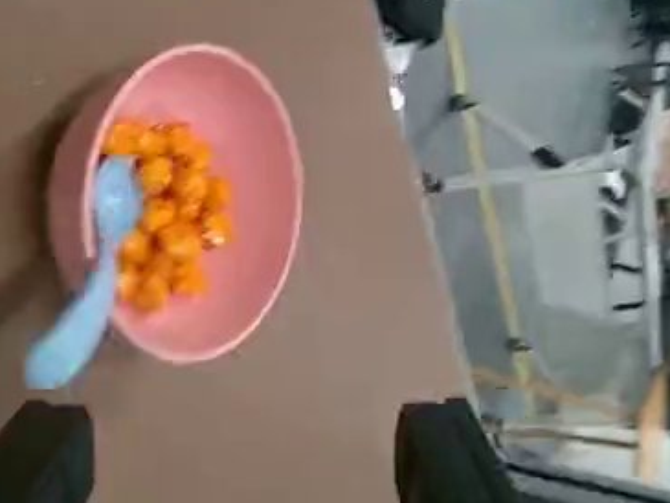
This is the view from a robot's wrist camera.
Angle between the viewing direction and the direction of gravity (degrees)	60 degrees
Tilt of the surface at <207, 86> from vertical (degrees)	20 degrees
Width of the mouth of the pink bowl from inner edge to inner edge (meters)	0.125 metres
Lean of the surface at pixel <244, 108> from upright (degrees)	16 degrees
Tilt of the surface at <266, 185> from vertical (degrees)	20 degrees
